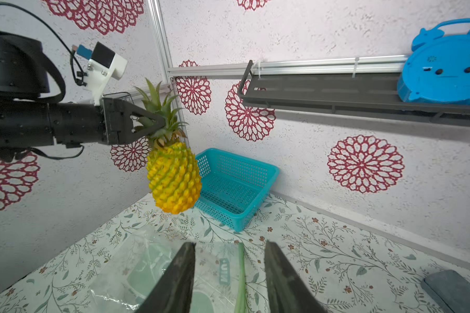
Report fingertip-to-pineapple @ (175, 185) range.
The pineapple @ (175, 185) is located 28.8 cm from the end effector's fingertips.
